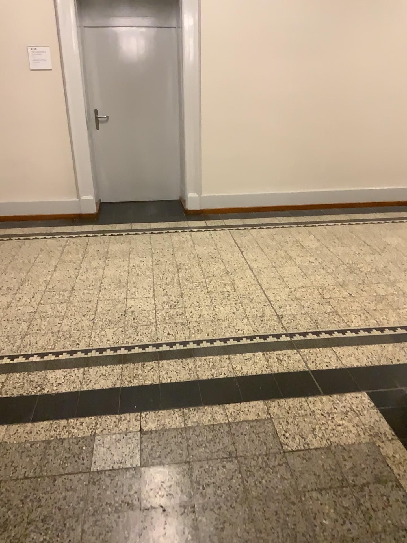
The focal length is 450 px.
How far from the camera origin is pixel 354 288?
3.34 meters

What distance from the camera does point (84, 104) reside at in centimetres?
479

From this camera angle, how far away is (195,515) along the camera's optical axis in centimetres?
163

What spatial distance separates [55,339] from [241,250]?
193 centimetres

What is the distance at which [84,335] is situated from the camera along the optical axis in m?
2.78

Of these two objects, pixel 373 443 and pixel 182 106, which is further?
pixel 182 106

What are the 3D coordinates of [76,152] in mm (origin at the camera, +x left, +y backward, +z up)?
(1339, -4785, 1195)

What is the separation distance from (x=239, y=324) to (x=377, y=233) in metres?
2.34

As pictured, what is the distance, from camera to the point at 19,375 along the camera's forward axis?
2.41 metres

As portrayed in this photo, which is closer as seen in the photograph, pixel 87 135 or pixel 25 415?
pixel 25 415

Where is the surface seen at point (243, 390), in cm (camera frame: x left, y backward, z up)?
(-21, -228, -63)

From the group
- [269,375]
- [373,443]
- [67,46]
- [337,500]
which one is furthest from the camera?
[67,46]

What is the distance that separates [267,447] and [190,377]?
0.60 meters

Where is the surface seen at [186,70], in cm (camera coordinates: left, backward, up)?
(17, -470, 203)

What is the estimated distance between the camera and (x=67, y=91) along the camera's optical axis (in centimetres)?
461

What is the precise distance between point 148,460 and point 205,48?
4.11m

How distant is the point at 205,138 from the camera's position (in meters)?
4.90

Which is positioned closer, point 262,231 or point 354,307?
point 354,307

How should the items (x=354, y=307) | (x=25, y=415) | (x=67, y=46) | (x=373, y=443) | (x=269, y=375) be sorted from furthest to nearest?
1. (x=67, y=46)
2. (x=354, y=307)
3. (x=269, y=375)
4. (x=25, y=415)
5. (x=373, y=443)

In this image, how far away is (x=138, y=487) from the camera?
1742 mm

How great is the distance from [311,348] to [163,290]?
120 centimetres

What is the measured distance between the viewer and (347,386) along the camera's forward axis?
230cm

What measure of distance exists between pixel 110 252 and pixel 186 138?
1622mm
